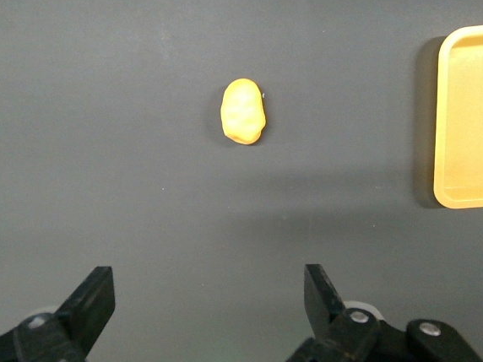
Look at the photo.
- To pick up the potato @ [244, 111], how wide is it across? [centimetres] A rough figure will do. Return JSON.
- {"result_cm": 6}
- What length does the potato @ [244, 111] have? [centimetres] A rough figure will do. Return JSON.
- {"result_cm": 9}
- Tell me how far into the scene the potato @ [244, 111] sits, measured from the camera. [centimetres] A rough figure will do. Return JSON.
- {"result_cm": 46}
